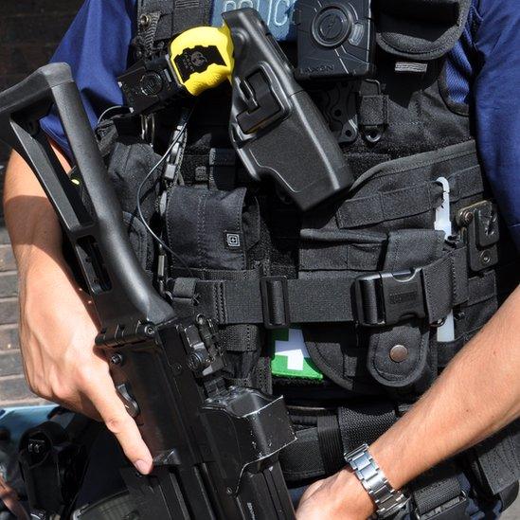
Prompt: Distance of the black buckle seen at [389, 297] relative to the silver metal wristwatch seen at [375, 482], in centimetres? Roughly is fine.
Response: 16

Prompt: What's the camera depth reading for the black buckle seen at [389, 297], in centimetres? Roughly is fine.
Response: 103

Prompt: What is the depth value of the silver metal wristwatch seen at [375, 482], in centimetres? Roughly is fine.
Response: 102

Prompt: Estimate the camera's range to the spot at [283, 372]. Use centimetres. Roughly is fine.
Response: 109

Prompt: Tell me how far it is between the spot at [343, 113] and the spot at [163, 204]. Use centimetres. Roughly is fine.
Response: 19

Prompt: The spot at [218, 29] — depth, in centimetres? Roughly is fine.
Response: 107

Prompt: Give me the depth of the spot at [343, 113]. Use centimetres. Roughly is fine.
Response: 106

